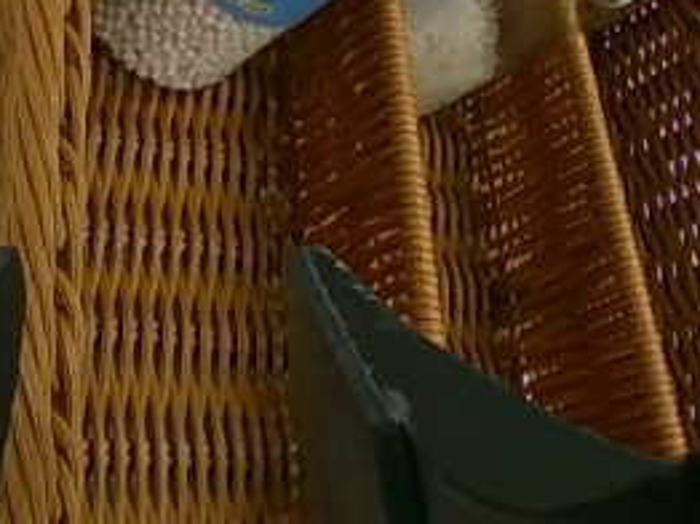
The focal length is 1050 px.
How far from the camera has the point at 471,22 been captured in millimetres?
307

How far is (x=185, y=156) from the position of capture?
0.286 metres

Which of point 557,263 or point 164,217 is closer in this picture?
point 164,217

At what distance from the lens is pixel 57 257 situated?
0.195 m

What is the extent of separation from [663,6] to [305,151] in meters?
0.198

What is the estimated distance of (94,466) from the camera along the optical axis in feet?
0.782

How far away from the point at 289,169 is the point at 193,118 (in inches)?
1.26

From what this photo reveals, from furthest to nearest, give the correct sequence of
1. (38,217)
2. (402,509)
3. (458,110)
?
(458,110) > (38,217) > (402,509)

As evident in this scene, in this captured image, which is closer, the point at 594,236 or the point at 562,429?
the point at 562,429

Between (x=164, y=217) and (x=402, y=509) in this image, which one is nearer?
(x=402, y=509)

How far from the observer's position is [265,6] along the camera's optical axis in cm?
25.3

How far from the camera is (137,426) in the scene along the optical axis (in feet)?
0.818

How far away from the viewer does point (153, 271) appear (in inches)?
10.49

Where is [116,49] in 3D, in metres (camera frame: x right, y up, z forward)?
(-0.063, 0.057, 0.273)

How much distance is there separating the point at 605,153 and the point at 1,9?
0.607 feet

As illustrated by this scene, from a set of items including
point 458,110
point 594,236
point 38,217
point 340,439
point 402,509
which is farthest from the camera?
point 458,110

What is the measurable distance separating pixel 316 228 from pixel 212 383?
52 mm

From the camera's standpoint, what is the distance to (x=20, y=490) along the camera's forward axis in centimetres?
17.2

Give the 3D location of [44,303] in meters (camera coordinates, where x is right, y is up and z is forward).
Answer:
(-0.055, -0.008, 0.182)

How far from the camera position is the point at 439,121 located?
365 millimetres

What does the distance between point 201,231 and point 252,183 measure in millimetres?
24

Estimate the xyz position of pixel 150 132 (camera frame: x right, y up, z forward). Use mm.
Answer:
(-54, 35, 280)

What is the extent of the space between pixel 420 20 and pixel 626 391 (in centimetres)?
12.0
